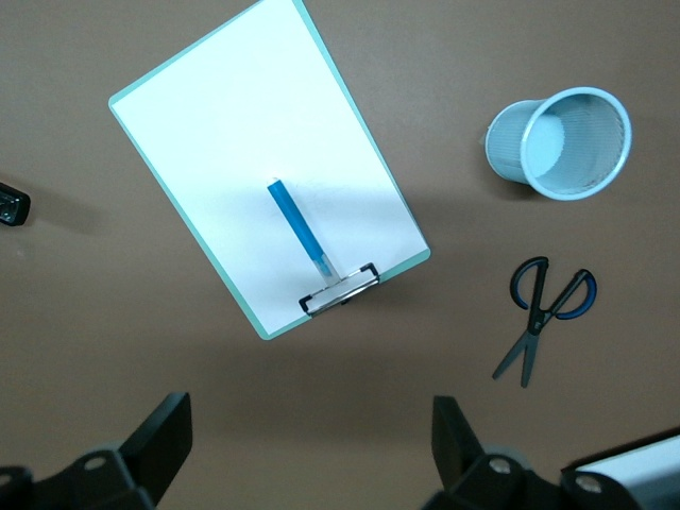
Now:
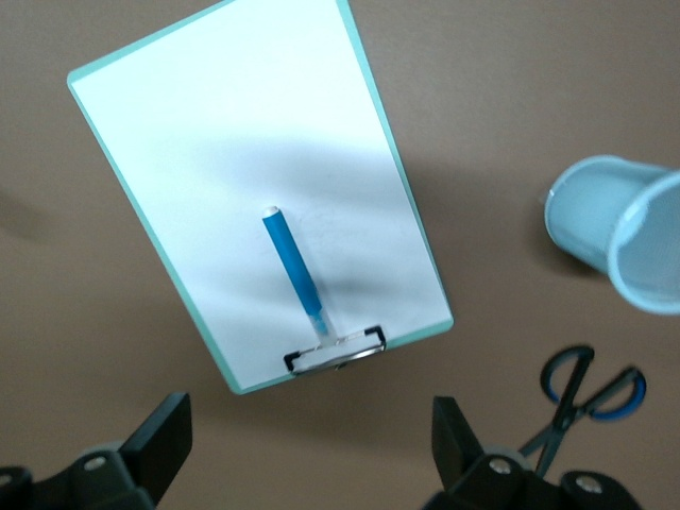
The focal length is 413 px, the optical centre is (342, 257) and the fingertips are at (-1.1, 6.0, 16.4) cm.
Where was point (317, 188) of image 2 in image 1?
[305, 158]
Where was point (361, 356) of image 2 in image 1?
[361, 290]
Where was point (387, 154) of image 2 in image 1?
[355, 123]
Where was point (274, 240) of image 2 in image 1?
[278, 202]
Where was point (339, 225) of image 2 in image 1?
[327, 185]
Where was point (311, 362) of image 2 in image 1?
[322, 302]
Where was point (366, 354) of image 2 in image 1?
[364, 288]
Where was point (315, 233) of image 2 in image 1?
[309, 194]
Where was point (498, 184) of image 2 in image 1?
[445, 134]
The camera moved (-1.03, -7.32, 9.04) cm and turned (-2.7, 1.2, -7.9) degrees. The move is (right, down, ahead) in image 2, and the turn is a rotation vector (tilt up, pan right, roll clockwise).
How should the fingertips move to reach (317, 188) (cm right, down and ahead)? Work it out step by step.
Same point in image 1: (305, 158)
Lens distortion: small
Corrected for the turn = (305, 158) rotated by (2.7, -1.2, 7.9) degrees = (311, 132)
Disparity in y = 132 - 188 = -56 px
Pixels from centre = 132 - 257 = -125 px
Depth = (focal length × move down - pixels from centre × move ahead) / disparity = (413 × (-7.32) - (-125) × 9.04) / (-56) = (-3023.16 - (-1130)) / (-56) = -1893.16 / (-56) = 33.8 cm
Right of the camera = (x - centre x) × depth / focal length = (317 - 342) × 33.8 / 413 = -2.0 cm
Down from the camera = (y - centre y) × depth / focal length = (188 - 257) × 33.8 / 413 = -5.6 cm
Offset = (right, down, depth) - fingertips = (-2.0, -5.6, 33.8) - (-1.1, 6.0, 16.4) = (-0.9, -11.6, 17.4) cm
Is that point where the fingertips would close? no
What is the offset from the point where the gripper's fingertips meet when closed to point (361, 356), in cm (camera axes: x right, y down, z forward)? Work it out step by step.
Same point in image 1: (361, 290)
Lens distortion: small
Corrected for the turn = (361, 290) rotated by (2.7, -1.2, 7.9) degrees = (349, 272)
Disparity in y = 272 - 356 = -84 px
Pixels from centre = 272 - 257 = 15 px
Depth = (focal length × move down - pixels from centre × move ahead) / disparity = (413 × (-7.32) - 15 × 9.04) / (-84) = (-3023.16 - 135.6) / (-84) = -3158.76 / (-84) = 37.6 cm
Right of the camera = (x - centre x) × depth / focal length = (361 - 342) × 37.6 / 413 = 1.7 cm
Down from the camera = (y - centre y) × depth / focal length = (356 - 257) × 37.6 / 413 = 9.0 cm
Offset = (right, down, depth) - fingertips = (1.7, 9.0, 37.6) - (-1.1, 6.0, 16.4) = (2.8, 3.0, 21.2) cm
Is that point where the fingertips would close? no
